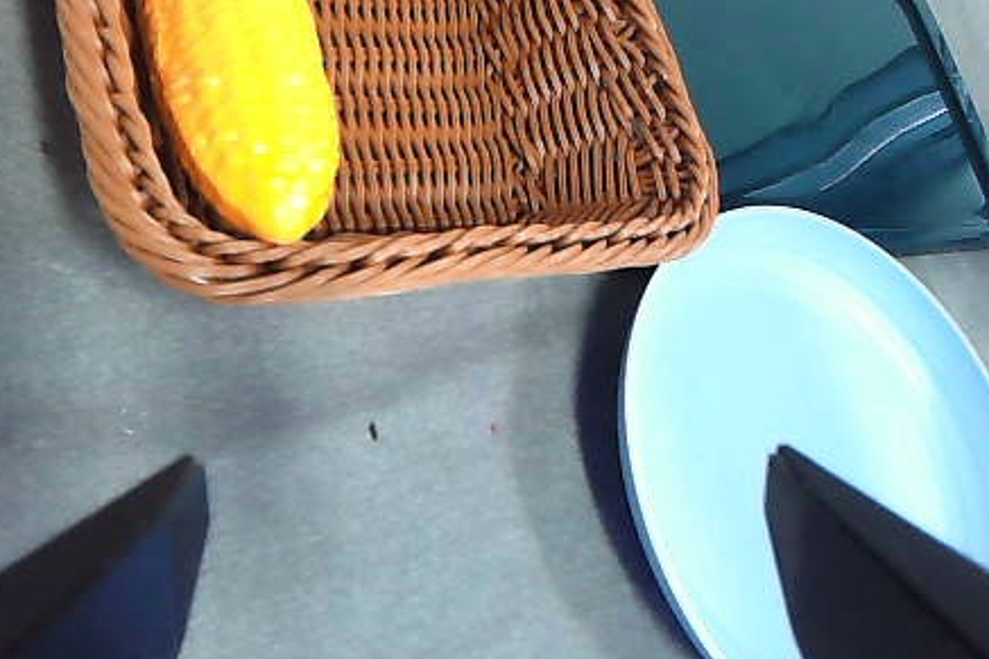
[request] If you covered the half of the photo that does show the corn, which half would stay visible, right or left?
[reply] right
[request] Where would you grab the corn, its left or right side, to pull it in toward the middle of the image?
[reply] right
